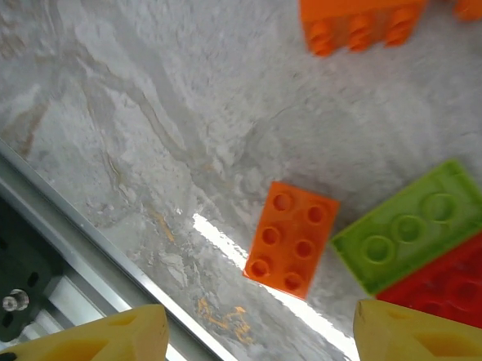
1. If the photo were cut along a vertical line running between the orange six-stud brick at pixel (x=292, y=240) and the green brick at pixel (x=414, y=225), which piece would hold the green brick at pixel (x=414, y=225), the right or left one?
right
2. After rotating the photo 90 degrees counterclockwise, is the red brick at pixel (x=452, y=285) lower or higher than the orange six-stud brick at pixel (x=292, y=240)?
higher
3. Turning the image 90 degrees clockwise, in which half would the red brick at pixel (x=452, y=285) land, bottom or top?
bottom
